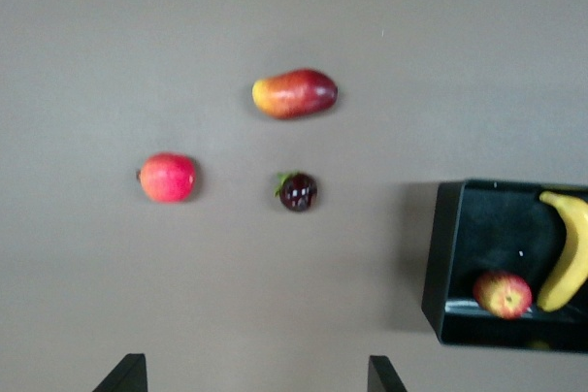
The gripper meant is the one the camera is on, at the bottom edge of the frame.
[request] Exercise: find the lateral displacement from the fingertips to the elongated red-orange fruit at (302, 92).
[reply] Around 1.6 inches to the right.
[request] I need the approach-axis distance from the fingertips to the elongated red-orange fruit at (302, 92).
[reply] About 14.9 inches, forward only.
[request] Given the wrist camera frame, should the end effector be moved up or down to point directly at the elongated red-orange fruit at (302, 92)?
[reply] Move the hand up.
